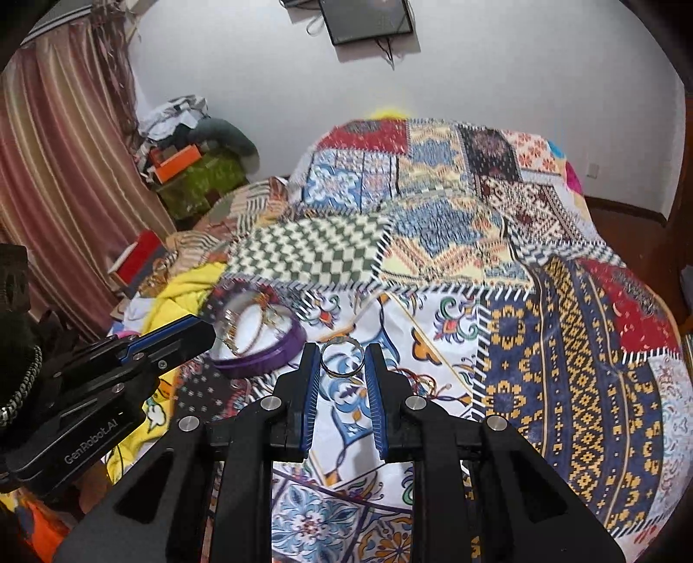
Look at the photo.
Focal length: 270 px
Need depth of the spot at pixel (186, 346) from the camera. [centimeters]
12.5
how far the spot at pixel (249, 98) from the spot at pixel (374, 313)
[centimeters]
160.3
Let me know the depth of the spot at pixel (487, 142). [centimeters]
53.1
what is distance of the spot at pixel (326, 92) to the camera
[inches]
45.5
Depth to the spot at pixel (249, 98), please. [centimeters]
123.9
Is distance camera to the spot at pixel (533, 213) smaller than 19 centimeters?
No
